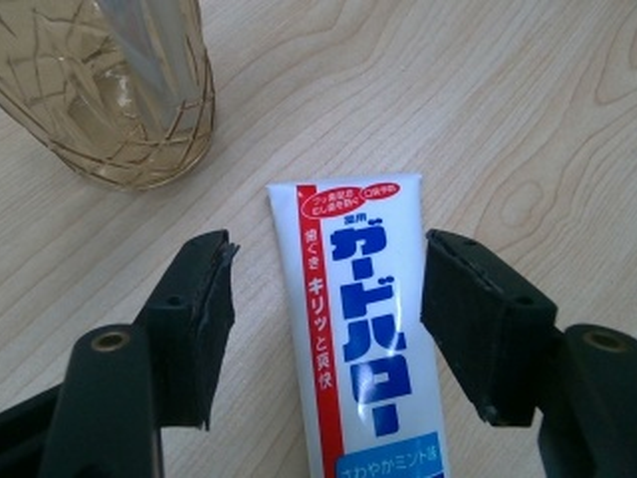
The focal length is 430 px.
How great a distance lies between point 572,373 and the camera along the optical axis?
6.6 centimetres

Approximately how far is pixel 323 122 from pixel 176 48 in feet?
0.264

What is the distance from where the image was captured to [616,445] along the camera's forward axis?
0.054 m

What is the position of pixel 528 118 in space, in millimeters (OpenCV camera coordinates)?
(93, -54, 201)

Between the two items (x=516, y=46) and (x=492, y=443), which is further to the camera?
(x=516, y=46)

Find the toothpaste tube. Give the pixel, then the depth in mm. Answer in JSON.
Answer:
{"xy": [363, 349], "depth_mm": 137}

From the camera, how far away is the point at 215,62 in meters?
0.199

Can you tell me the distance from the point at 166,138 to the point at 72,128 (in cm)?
3.1

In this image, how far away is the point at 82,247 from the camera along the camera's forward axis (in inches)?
6.59

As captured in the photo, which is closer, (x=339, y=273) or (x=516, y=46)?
(x=339, y=273)

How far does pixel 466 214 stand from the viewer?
0.603 feet

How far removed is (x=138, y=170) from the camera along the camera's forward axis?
16.2 cm

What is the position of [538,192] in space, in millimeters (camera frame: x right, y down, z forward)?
(92, -20, 189)

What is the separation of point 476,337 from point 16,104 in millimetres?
140

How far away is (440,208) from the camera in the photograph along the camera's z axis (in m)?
0.184

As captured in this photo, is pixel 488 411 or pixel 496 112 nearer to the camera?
pixel 488 411

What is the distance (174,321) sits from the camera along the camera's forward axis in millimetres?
69

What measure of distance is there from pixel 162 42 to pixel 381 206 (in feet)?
0.299
